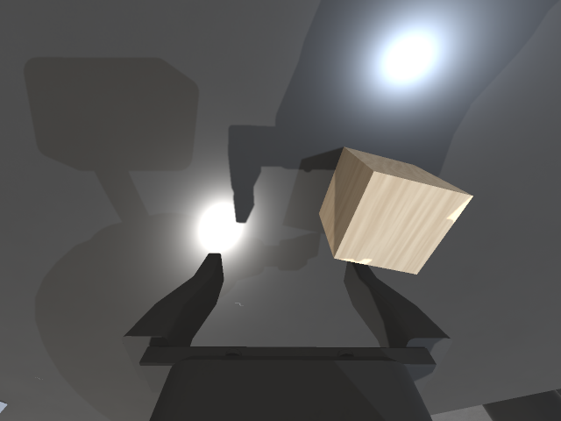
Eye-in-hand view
Is the camera more than 20 cm away from point (5, 110)?
no
What distance separates the cube @ (387, 211) from the camera?
Close to 9.0 cm.
camera distance: point (490, 167) less than point (216, 77)?
no
Estimate the camera's range to point (309, 98).
Looks like 10.8 cm.
